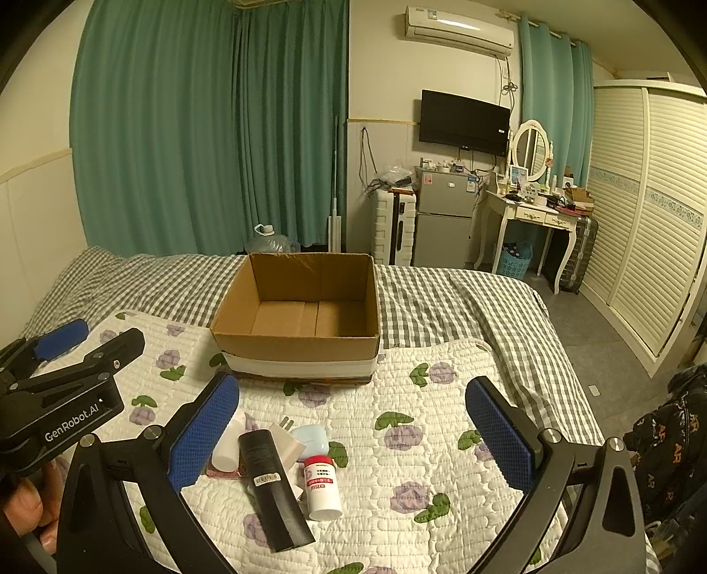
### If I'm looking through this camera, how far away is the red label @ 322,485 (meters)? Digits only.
0.236

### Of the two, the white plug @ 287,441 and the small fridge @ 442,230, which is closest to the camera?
white plug

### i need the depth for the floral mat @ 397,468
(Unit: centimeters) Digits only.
27.5

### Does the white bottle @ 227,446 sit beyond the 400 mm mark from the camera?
No.

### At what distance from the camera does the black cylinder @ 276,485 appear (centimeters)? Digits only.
22.3

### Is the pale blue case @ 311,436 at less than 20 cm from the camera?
No.

